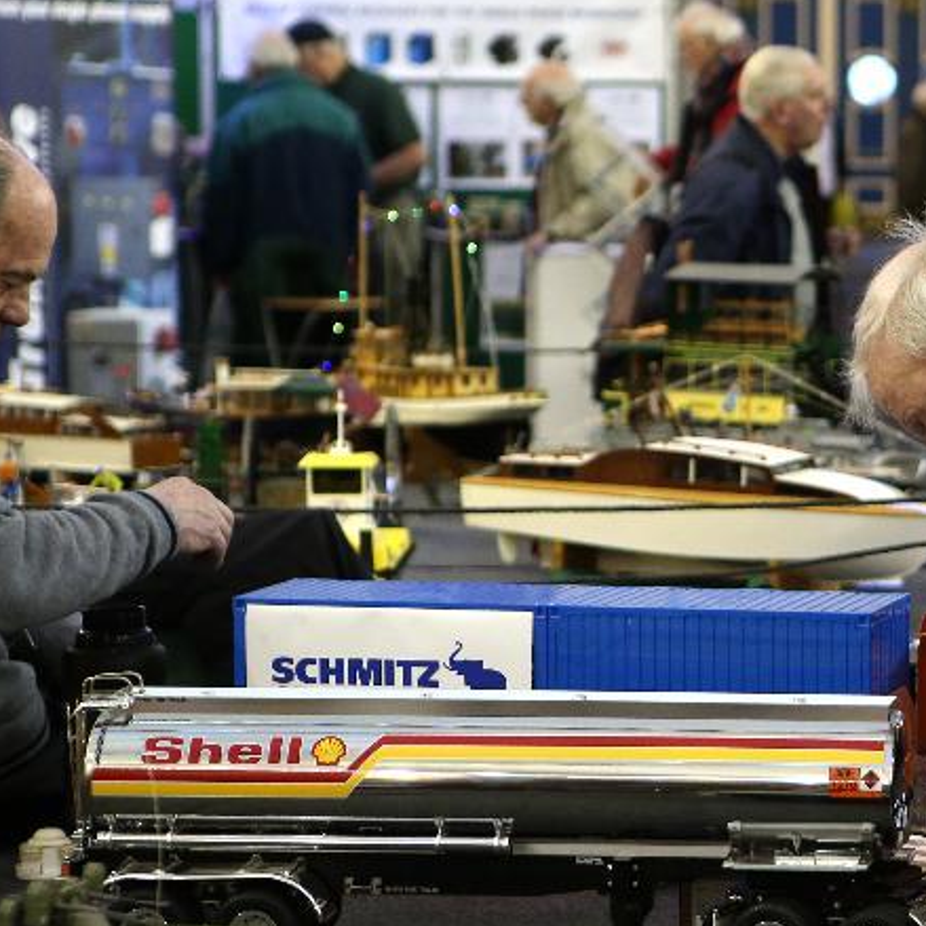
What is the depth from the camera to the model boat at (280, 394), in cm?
690.2
